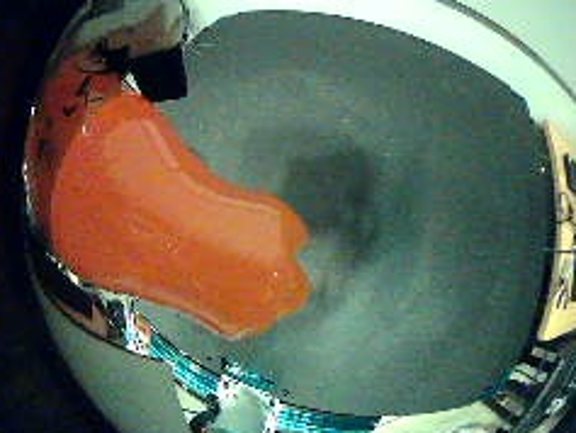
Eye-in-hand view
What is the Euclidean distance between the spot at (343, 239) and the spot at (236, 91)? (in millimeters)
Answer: 375 millimeters
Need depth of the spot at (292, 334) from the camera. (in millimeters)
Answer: 255 millimeters
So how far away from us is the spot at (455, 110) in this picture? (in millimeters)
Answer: 233 millimeters
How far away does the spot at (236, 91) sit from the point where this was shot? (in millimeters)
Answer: 353 millimeters
